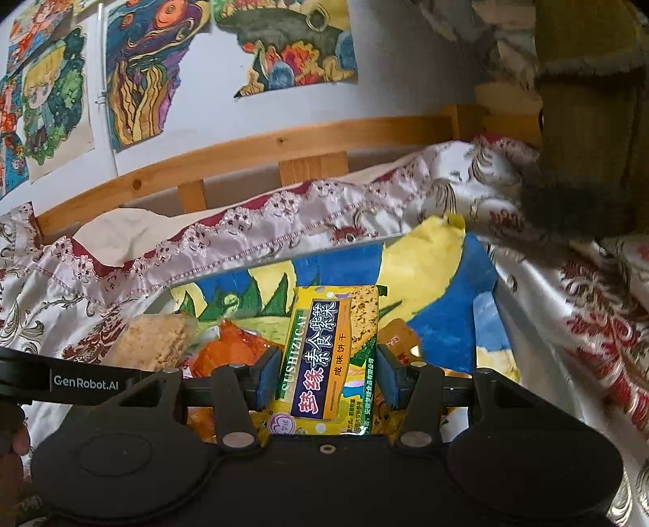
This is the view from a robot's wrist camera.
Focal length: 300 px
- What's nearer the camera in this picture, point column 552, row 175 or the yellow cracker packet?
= yellow cracker packet
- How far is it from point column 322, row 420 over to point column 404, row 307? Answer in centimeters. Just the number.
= 15.8
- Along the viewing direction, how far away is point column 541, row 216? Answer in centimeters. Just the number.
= 18.7
